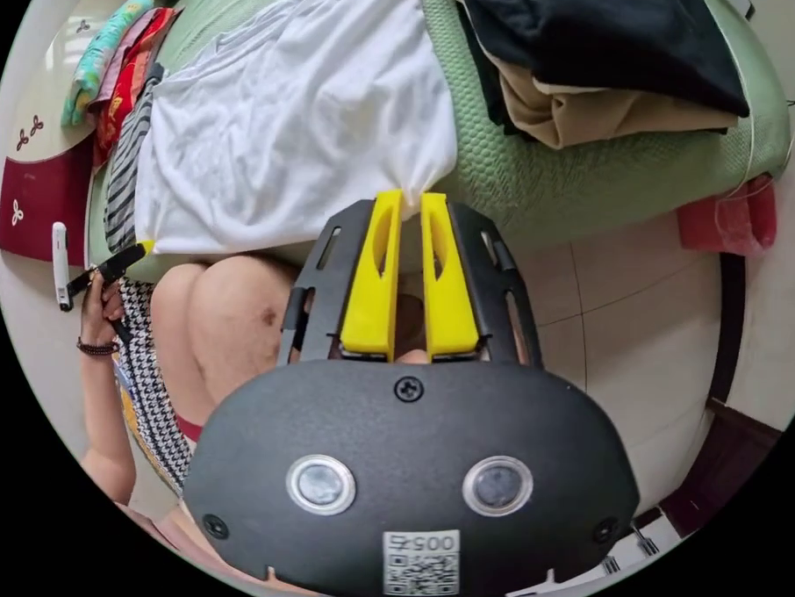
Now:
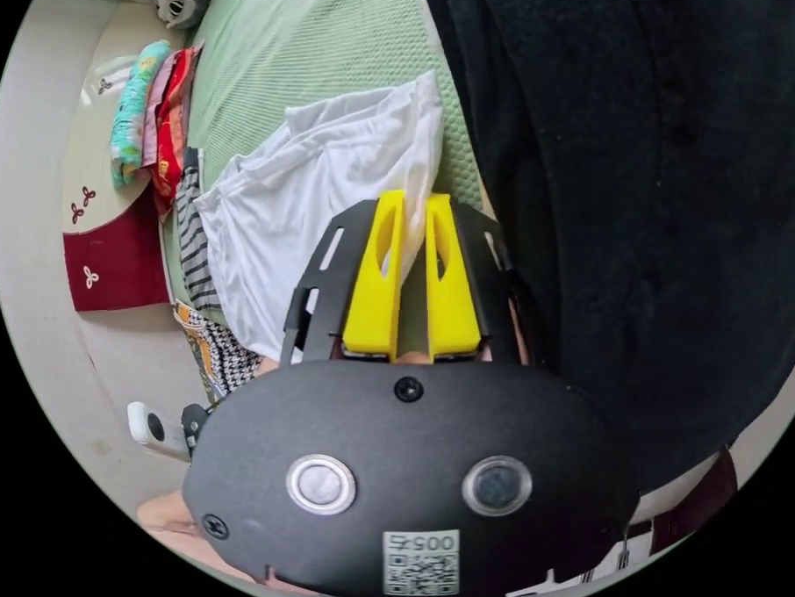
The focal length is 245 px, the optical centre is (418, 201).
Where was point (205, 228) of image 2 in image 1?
[151, 129]
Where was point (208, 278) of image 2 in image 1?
[133, 193]
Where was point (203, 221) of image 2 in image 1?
[150, 123]
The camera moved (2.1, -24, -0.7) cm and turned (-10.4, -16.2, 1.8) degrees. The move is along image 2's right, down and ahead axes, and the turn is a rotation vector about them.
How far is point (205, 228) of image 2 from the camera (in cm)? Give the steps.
Match in image 1: (151, 129)
Lens distortion: too large to triangulate
Estimated depth: about 39.2 cm
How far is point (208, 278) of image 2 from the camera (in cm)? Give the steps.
Match in image 1: (133, 193)
Lens distortion: too large to triangulate
Estimated depth: about 42.2 cm
